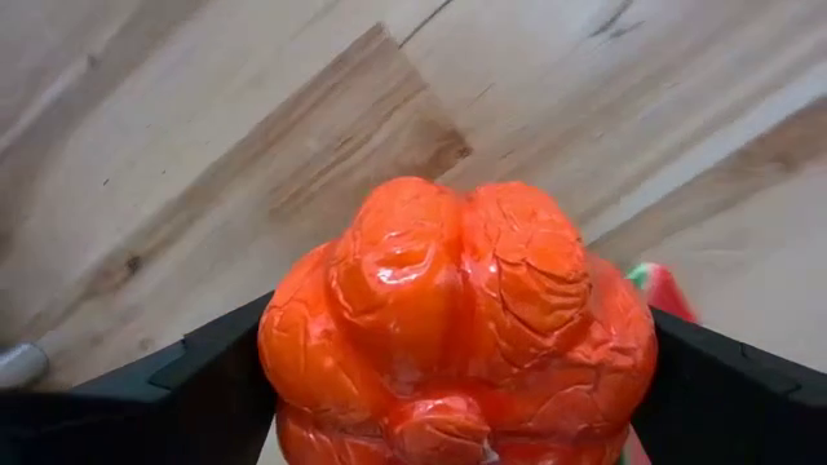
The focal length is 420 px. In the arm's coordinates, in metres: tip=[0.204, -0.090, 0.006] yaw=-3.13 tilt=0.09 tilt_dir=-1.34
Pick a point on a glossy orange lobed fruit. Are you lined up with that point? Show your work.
Glossy orange lobed fruit: at (451, 310)
Going straight down, the gripper lands at: (454, 308)
Gap right in the picture ~ -0.004 m
Gap up in the picture ~ 0.019 m
Picture right, in the arm's axes = (cos(yaw), sin(yaw)) = (cos(-3.13), sin(-3.13)) = (-1.000, -0.012)
Picture up, in the arm's axes = (-sin(yaw), cos(yaw)) = (0.012, -1.000)
Move = gap right * picture right + gap up * picture up = -0.004 * (-1.000, -0.012) + 0.019 * (0.012, -1.000) = (0.004, -0.019) m
Goal = tip + move = (0.204, -0.090) + (0.004, -0.019) = (0.208, -0.109) m
Distance to move = sqrt(0.004**2 + (-0.019)**2) = 0.019 m
Lined up (within 0.02 m)? 0.019 < 0.02, so yes
